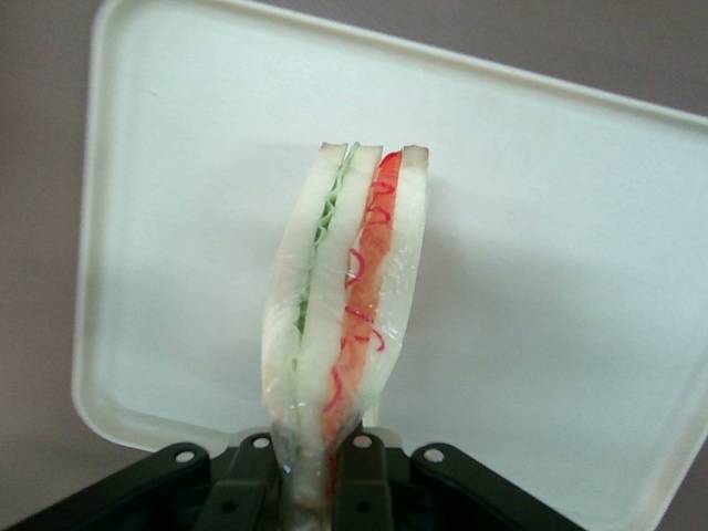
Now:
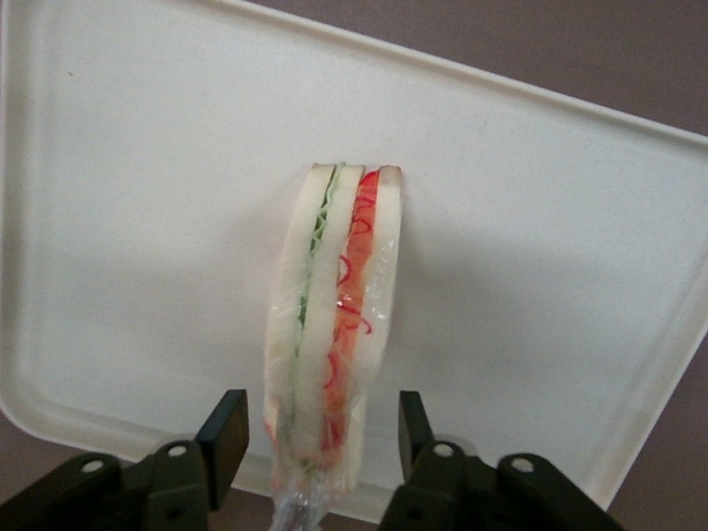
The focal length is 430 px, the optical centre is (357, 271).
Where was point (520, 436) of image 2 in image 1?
[584, 432]
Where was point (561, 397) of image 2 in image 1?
[625, 392]
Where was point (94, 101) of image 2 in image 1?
[174, 118]
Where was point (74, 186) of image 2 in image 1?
[153, 199]
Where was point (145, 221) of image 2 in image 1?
[220, 231]
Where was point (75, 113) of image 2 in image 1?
[156, 130]
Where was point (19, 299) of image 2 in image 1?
[98, 309]
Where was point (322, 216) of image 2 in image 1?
moved
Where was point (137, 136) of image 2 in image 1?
[215, 150]
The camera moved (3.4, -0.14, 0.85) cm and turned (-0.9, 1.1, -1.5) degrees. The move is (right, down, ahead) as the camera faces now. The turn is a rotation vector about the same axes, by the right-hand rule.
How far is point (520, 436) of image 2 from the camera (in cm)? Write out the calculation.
In image 1: (584, 432)
Lens distortion: small
Corrected for the turn = (584, 432) rotated by (0.9, -1.1, 1.5) degrees = (568, 428)
Shift in x = 568 - 520 = 48 px
Pixels from centre = 568 - 357 = 211 px
Depth = (focal length * move right - pixels from centre * move ahead) / shift = (430 * 3.4 - 211 * 0.85) / 48 = (1462 - 179.35) / 48 = 1282.65 / 48 = 26.7 cm
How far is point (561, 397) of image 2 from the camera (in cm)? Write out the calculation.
In image 1: (625, 392)
Lens distortion: small
Corrected for the turn = (625, 392) rotated by (0.9, -1.1, 1.5) degrees = (609, 390)
Shift in x = 609 - 561 = 48 px
Pixels from centre = 609 - 357 = 252 px
Depth = (focal length * move right - pixels from centre * move ahead) / shift = (430 * 3.4 - 252 * 0.85) / 48 = (1462 - 214.2) / 48 = 1247.8 / 48 = 26.0 cm
